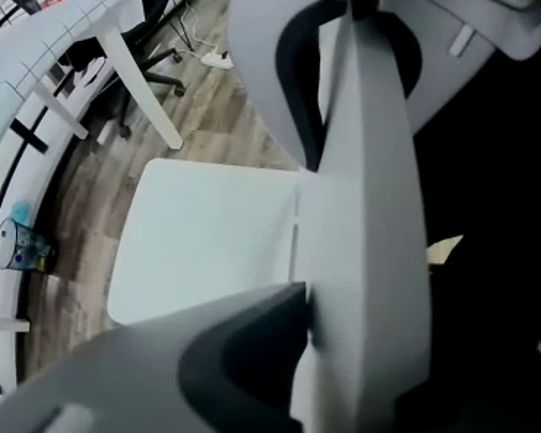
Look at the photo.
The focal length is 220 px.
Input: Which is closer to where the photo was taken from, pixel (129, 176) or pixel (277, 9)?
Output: pixel (277, 9)
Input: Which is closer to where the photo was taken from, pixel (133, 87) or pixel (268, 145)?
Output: pixel (133, 87)
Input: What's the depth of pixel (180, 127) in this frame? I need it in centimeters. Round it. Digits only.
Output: 108
